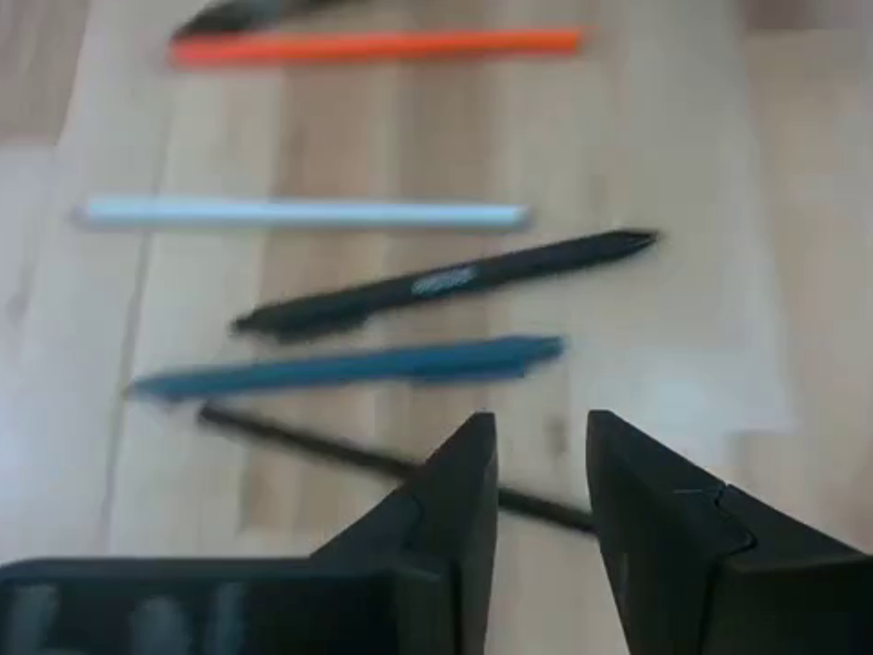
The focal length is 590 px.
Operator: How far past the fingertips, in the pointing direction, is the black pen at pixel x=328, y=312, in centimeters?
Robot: 9.3 cm
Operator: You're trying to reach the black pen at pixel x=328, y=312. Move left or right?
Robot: left
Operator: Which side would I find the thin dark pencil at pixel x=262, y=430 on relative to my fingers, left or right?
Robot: left
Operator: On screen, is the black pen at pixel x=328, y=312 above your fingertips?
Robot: yes
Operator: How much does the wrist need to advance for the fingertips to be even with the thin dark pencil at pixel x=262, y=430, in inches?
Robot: 2.9 in
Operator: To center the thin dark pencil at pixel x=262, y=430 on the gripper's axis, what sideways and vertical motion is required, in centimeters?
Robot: left 8.4 cm, down 4.3 cm
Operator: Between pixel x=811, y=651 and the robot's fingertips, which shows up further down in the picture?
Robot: pixel x=811, y=651
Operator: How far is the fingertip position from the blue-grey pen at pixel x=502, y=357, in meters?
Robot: 0.081 m
